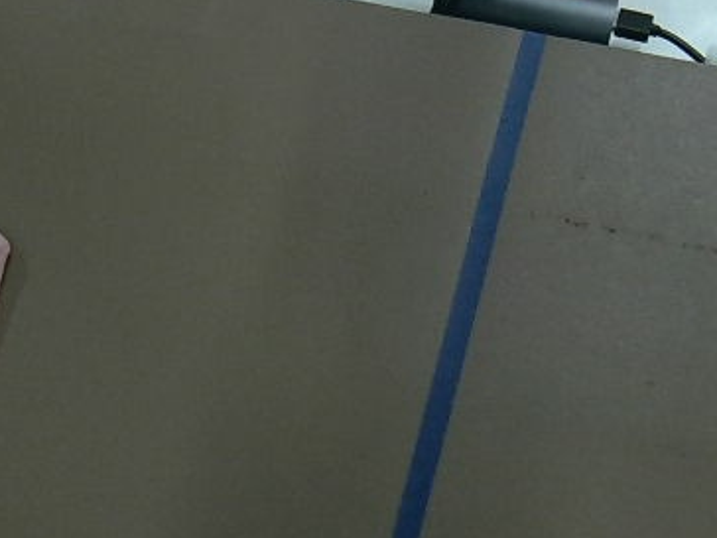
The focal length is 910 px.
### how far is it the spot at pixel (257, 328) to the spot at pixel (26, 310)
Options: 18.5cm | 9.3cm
9.3cm

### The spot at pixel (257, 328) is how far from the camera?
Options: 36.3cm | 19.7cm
36.3cm

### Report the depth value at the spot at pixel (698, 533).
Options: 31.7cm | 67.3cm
31.7cm

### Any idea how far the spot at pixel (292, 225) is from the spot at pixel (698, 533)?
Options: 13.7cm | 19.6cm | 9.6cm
19.6cm

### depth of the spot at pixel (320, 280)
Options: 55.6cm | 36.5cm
36.5cm

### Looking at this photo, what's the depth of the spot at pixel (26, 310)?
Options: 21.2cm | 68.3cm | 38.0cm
38.0cm

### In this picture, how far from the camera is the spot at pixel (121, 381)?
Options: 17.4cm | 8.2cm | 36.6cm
36.6cm

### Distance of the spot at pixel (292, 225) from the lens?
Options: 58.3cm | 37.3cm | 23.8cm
37.3cm

